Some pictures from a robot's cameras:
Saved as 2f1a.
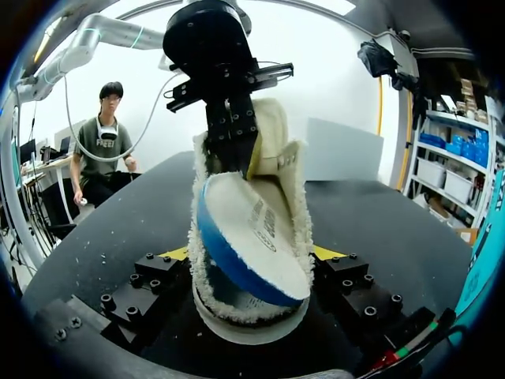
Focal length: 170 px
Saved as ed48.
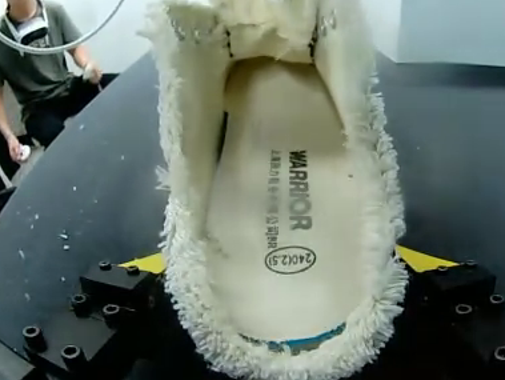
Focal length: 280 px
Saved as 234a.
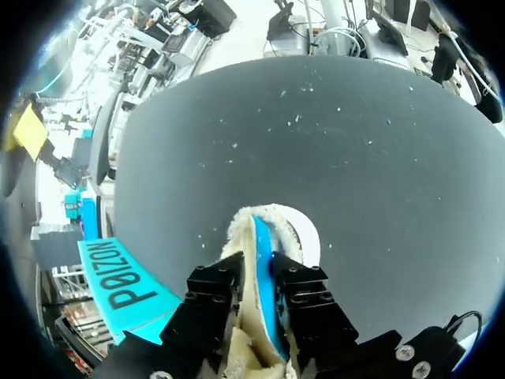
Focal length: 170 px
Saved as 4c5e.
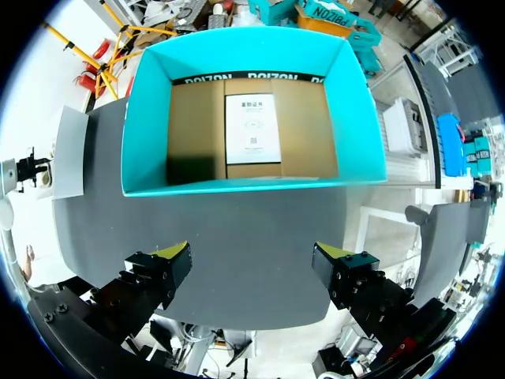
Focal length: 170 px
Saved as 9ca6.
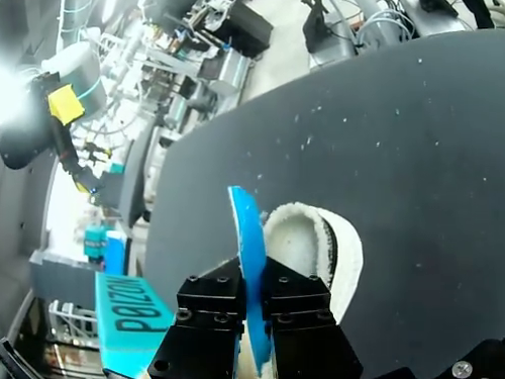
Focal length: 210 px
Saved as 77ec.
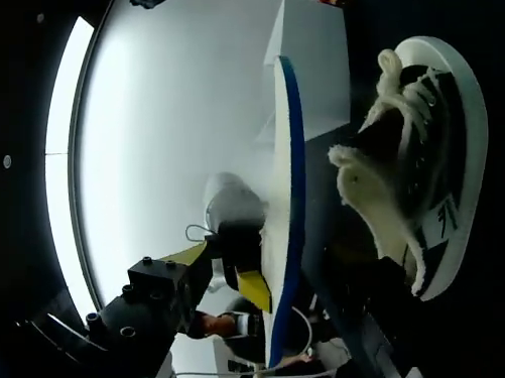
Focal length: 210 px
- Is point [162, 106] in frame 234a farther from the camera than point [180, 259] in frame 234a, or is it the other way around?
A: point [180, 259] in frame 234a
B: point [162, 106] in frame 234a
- B
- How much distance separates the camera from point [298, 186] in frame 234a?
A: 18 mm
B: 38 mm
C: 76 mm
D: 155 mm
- D
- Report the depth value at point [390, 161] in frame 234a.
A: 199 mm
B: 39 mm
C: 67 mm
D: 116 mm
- D
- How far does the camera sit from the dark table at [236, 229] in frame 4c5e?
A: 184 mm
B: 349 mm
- B
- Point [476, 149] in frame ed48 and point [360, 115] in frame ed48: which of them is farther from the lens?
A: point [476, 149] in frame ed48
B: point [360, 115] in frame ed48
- A
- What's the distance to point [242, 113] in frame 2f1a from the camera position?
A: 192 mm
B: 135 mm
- B
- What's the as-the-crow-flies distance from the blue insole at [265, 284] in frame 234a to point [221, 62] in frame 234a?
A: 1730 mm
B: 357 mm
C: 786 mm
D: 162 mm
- A
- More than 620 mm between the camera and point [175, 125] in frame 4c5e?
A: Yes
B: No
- B
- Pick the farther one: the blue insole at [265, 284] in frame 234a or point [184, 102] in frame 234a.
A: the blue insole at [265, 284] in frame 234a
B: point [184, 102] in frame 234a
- B
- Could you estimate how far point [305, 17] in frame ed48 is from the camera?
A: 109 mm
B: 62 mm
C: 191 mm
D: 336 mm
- A
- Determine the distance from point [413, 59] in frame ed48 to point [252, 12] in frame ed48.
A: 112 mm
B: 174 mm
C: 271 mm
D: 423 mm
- C
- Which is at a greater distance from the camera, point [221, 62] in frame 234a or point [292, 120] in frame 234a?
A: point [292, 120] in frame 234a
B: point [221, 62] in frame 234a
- B
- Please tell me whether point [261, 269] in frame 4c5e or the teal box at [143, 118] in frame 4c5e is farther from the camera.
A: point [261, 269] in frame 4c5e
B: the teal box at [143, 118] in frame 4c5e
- A
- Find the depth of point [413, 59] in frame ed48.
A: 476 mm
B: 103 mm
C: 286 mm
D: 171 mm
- C
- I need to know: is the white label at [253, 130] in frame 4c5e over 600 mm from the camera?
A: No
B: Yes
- A
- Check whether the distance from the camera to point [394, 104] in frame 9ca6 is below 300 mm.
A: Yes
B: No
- A
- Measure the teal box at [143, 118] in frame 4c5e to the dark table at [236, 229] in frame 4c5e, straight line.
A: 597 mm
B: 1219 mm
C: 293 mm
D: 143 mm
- C
